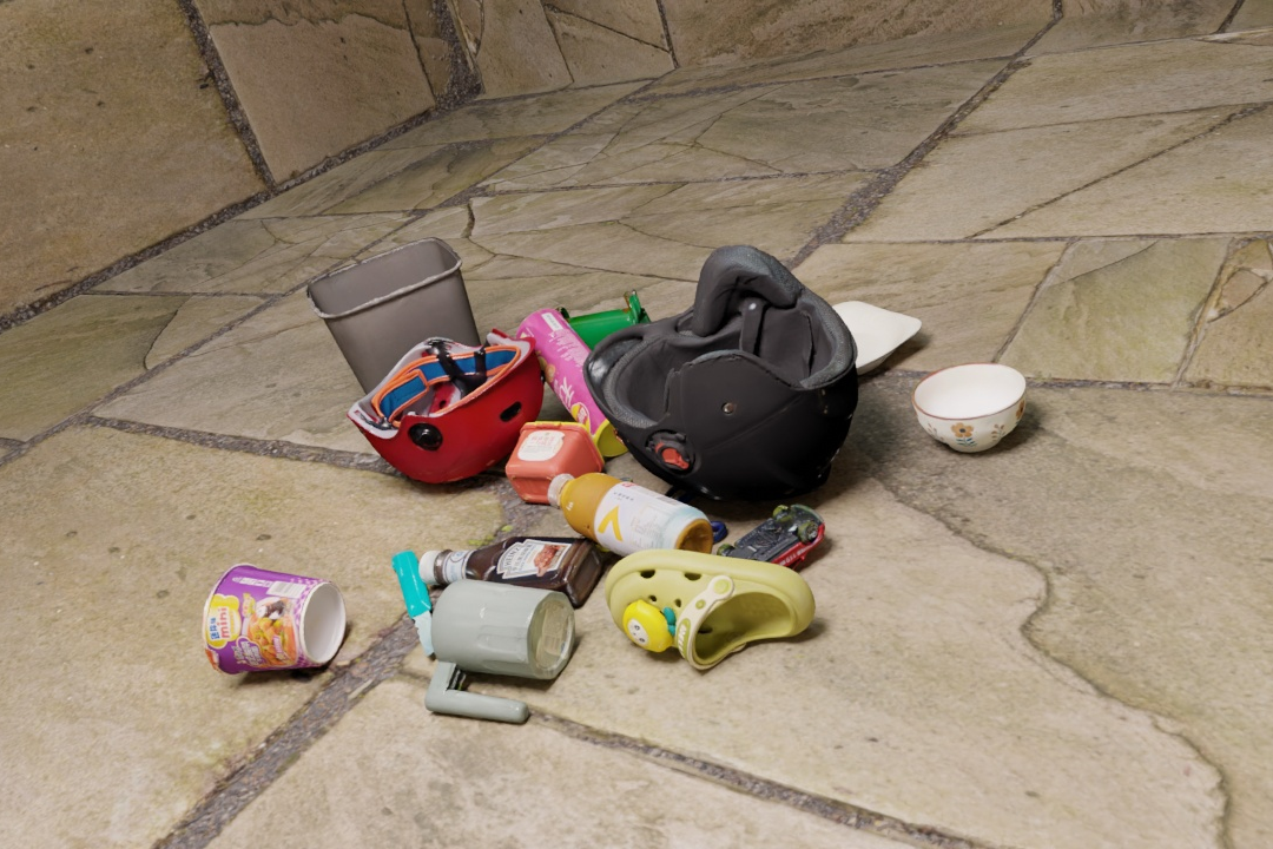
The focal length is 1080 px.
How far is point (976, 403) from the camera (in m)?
1.080
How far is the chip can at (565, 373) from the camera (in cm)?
131.6
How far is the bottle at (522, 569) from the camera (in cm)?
109.4
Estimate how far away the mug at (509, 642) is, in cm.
96.5
